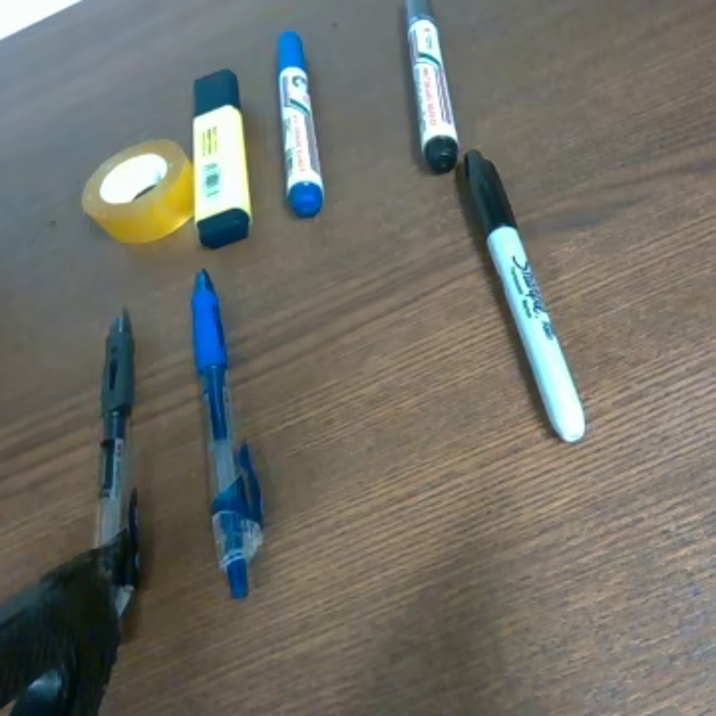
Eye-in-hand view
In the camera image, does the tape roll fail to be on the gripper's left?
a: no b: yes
a
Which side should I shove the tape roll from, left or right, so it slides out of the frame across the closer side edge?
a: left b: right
b
